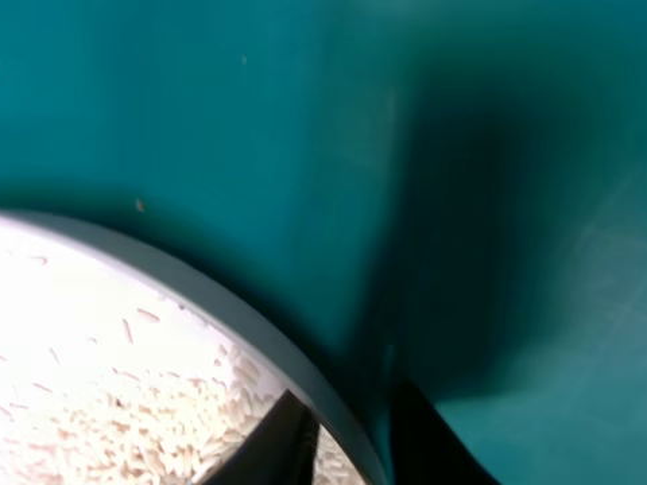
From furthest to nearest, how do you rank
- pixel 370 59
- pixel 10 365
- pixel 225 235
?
pixel 10 365 > pixel 225 235 > pixel 370 59

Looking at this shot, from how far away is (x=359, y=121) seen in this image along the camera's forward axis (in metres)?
0.078

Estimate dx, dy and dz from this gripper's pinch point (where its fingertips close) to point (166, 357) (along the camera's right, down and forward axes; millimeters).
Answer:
(-43, -7, 10)

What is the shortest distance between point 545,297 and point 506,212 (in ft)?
0.061

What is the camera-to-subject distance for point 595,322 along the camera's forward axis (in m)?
0.079

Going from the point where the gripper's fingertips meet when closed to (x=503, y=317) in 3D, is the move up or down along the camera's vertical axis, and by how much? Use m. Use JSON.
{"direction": "up", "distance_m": 0.019}

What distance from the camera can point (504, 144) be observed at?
0.072 m

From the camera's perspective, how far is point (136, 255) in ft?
0.324

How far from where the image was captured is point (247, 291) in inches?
3.90

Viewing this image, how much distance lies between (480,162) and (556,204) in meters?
0.015

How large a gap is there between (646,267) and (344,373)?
6.4 centimetres

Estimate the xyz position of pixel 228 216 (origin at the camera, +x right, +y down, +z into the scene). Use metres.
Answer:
(-0.019, -0.005, 0.093)

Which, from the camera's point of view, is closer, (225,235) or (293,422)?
(293,422)

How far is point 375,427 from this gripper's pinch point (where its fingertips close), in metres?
0.014

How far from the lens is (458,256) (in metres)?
0.082

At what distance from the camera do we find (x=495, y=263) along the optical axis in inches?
3.16

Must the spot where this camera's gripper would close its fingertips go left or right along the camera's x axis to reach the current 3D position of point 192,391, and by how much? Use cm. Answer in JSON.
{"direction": "left", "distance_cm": 3.7}

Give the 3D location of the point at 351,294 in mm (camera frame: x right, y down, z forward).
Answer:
(6, 11, 91)

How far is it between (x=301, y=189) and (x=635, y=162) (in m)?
0.058

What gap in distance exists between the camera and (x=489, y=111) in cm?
7.1

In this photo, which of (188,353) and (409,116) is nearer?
(409,116)

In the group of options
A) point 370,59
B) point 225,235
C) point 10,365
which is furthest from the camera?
point 10,365

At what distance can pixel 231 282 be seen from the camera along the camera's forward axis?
0.099 metres

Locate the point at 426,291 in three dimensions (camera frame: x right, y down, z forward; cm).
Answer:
(2.1, 1.0, 8.6)

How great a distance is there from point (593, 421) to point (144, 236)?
4.12 inches

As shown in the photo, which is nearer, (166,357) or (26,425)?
(166,357)

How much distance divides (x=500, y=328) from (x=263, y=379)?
0.174 feet
